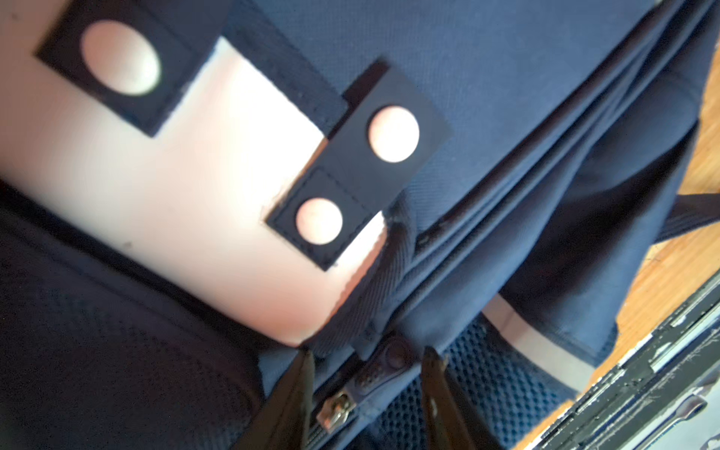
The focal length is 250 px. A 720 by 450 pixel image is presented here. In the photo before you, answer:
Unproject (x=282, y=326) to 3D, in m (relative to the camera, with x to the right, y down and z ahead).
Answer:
(-0.029, 0.036, 0.087)

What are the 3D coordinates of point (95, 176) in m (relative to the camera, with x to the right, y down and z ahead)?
(-0.070, -0.010, 0.066)

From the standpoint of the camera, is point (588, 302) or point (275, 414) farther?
point (588, 302)

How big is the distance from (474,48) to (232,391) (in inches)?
4.63

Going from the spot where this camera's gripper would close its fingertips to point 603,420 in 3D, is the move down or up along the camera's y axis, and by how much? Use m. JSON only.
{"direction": "down", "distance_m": 0.134}

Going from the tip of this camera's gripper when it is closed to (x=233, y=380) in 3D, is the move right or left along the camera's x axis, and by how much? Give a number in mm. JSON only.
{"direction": "left", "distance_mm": 41}

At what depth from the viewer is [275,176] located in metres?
0.074

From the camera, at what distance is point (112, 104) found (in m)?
0.062

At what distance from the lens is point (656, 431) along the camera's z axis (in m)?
0.269

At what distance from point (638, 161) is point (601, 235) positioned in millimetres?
26

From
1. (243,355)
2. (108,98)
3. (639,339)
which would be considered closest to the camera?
(108,98)

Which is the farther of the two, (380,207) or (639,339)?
(639,339)

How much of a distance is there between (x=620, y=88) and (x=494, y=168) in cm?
4.4

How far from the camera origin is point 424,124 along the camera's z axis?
0.073m

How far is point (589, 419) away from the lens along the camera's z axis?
0.782 feet

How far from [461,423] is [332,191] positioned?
0.064 metres

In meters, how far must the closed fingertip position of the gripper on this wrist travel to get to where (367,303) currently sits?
0.025

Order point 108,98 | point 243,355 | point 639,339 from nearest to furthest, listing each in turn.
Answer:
point 108,98 → point 243,355 → point 639,339

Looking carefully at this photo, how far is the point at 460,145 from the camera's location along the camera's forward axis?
0.076 m

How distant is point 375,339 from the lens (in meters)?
0.093

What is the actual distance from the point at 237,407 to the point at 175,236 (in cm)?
5.3

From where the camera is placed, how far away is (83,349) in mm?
67

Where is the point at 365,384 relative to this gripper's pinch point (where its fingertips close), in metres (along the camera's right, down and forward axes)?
(0.001, 0.009, 0.003)

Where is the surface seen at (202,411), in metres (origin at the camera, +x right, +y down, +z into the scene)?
(-0.049, 0.055, 0.076)

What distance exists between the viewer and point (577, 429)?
24.0cm

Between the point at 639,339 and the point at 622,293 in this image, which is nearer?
the point at 622,293

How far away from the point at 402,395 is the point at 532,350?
0.181 feet
